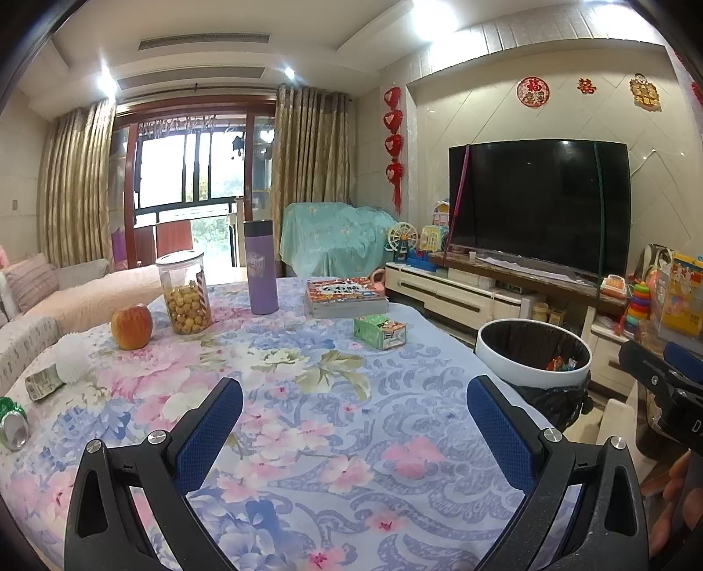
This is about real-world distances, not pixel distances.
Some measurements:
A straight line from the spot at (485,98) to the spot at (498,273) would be 1.34m long.
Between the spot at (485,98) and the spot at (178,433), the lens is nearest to the spot at (178,433).
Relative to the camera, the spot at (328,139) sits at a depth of 2.75m.
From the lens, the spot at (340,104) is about 2.70m away.
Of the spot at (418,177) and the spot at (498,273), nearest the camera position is the spot at (498,273).
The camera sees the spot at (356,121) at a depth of 2.85m.
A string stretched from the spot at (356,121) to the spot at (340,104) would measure 0.29m.
